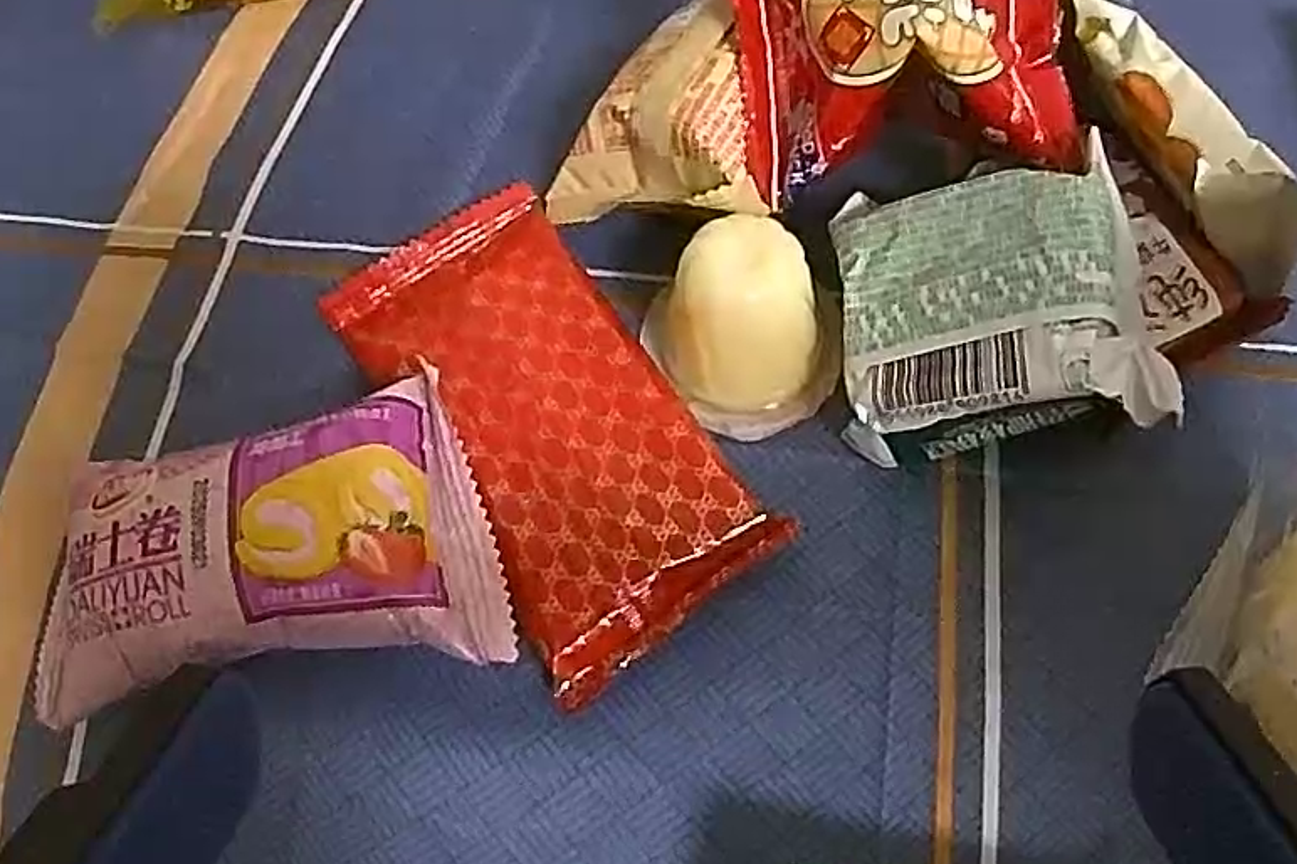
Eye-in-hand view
> Suppose the red wafer pack located at <563, 416> is rotated so it points at the pink roll pack located at <266, 555>. Does it then point left or right in the camera's view?
Left.
> If y grows downward from the top of the photo, does the pink roll pack located at <266, 555> have a bigger y than the jelly cup located at <740, 328>?
Yes.
> Which half of the picture would contain the pink roll pack located at <266, 555>, left or right, after a flip that keeps the top and bottom edges where they are?
Right.
> Pushed sideways the long way to the frame's border, which border does the red bag located at <904, 34> hit, right or left?
Left.
